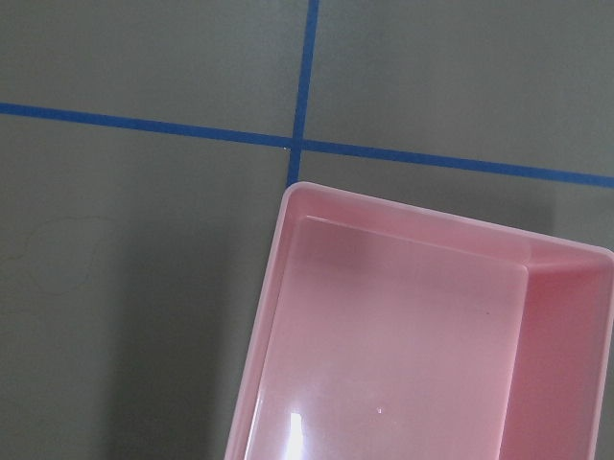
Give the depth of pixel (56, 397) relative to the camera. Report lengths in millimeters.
Its depth is about 388 mm.
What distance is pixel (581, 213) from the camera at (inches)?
Around 16.6 in.
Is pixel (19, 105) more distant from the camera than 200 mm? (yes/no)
yes
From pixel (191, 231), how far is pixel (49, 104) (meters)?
Just about 0.179 m.
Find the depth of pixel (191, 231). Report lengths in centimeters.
Estimated at 40.6 cm.
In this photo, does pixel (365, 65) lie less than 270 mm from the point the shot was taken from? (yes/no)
no
